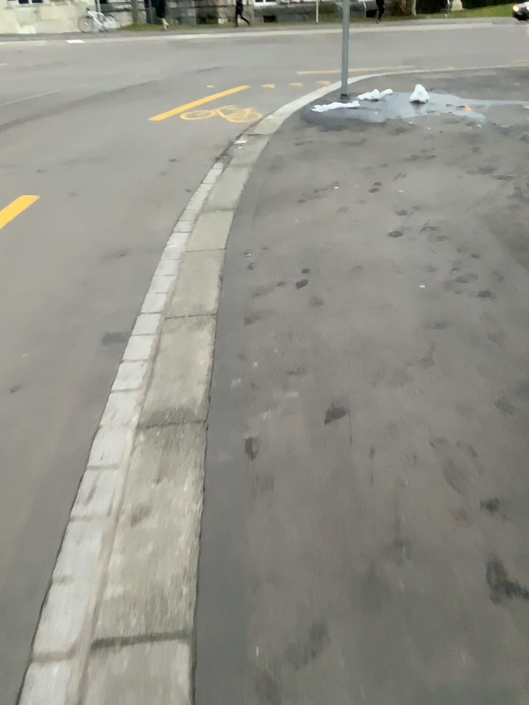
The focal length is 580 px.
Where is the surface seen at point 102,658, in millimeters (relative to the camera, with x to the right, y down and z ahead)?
(-382, 743, 1378)

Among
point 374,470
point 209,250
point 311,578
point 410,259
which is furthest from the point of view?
point 209,250

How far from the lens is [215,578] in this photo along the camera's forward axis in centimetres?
153

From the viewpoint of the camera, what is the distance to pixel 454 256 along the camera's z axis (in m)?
3.21

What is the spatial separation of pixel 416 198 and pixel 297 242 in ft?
3.70

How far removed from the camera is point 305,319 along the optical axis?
266cm

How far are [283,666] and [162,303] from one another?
195cm

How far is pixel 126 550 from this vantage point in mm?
1636

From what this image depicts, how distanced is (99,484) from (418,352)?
1.34 meters

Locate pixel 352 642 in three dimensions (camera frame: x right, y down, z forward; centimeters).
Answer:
(21, 69, 136)

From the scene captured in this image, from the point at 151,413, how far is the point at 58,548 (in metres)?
0.61

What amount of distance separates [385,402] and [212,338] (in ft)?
2.75

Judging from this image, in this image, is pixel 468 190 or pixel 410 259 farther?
pixel 468 190

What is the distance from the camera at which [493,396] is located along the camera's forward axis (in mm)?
2117

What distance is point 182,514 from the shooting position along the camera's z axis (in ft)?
5.65

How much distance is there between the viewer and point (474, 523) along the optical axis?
5.36 ft

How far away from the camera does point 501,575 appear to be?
1.48m

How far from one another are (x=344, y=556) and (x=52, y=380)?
1432 millimetres

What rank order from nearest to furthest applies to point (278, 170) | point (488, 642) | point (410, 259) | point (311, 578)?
point (488, 642), point (311, 578), point (410, 259), point (278, 170)

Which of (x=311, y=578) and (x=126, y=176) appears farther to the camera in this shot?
(x=126, y=176)

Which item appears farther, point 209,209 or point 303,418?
point 209,209

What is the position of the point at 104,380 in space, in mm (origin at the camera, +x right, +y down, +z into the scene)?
(-650, 144, 2385)

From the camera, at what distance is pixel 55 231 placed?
12.6 feet
